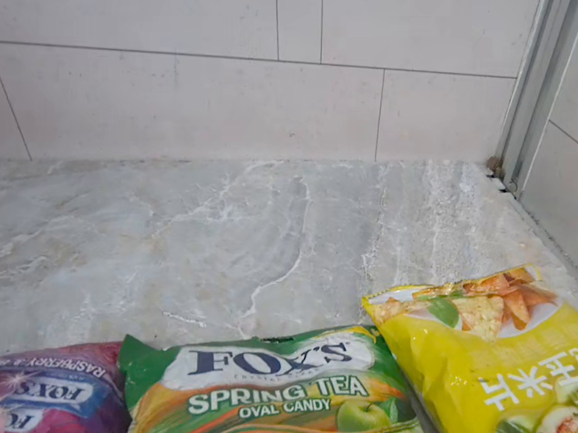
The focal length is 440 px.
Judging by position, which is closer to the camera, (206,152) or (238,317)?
(238,317)

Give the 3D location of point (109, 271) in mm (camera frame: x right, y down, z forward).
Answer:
(-108, 35, 308)

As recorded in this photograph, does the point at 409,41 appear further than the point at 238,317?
Yes

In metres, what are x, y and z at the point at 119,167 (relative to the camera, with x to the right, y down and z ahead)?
(-0.134, -0.033, 0.423)

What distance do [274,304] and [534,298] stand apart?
156mm

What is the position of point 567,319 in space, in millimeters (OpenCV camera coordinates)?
(143, 48, 196)

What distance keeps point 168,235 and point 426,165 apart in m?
0.254

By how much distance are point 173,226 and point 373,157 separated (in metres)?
0.232

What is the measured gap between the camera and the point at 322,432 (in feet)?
0.523

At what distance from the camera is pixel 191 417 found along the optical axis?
0.167 meters

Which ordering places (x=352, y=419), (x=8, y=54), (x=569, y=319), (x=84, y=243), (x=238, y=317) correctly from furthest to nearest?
(x=8, y=54), (x=84, y=243), (x=238, y=317), (x=569, y=319), (x=352, y=419)

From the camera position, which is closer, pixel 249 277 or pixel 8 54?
pixel 249 277

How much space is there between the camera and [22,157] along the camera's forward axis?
45.5 cm

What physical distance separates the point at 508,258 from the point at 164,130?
1.077 ft

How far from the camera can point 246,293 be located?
288 millimetres

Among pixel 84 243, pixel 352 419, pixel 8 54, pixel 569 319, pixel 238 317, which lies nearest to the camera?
pixel 352 419

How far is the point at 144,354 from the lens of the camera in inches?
8.59

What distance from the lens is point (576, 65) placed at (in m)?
0.364

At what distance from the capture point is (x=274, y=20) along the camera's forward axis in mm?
430

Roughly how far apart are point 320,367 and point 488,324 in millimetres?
86

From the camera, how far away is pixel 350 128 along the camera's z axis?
0.473 meters

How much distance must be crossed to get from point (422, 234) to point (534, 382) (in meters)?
0.186

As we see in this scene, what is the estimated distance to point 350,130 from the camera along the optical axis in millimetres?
474
